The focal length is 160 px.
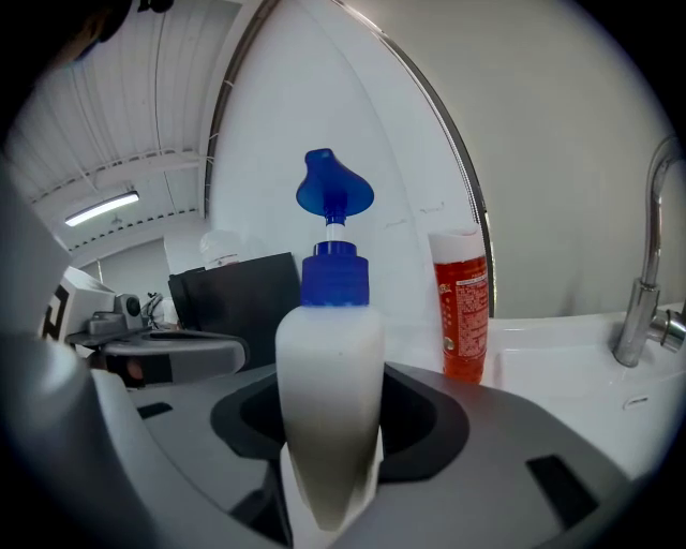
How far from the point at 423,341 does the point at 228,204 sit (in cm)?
149.5

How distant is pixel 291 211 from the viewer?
0.506 meters

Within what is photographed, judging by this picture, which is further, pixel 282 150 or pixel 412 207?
pixel 282 150

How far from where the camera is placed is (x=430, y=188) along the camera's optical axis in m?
0.225

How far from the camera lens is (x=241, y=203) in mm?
843

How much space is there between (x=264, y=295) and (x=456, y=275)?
504mm

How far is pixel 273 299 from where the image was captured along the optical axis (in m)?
0.508

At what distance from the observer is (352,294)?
6.6 cm

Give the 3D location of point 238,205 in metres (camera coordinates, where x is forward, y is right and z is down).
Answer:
(0.896, -0.673, -0.467)

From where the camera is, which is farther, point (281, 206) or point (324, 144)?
point (281, 206)

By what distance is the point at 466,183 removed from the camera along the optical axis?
190 millimetres

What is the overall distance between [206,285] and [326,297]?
483 mm

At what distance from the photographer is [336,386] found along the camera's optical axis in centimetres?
5.7

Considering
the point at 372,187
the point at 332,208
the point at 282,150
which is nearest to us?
the point at 332,208

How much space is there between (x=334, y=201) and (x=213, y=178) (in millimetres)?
2389

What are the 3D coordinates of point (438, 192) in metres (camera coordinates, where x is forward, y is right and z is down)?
(0.219, 0.153, -0.135)

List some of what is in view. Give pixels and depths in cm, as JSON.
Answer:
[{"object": "pump bottle", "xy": [330, 366], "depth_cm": 5.6}]

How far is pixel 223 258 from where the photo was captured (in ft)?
2.508
